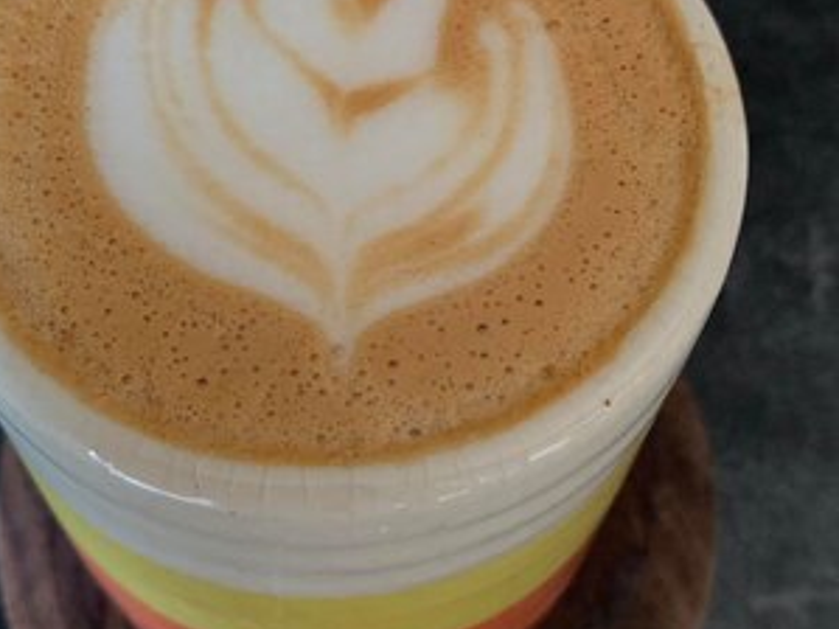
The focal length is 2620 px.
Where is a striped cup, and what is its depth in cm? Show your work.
Pixel: (335, 532)
Edges: (23, 456), (655, 414)
Apparent size = sqrt((655 - 23)^2 + (456 - 414)^2) = 633 px
True size: about 7.2 cm
Distance = focal length * true size / apparent size = 2620 * 7.2 / 633 = 29.8 cm
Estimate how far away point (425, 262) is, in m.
0.300
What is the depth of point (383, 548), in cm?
28.9
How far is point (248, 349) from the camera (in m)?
0.295
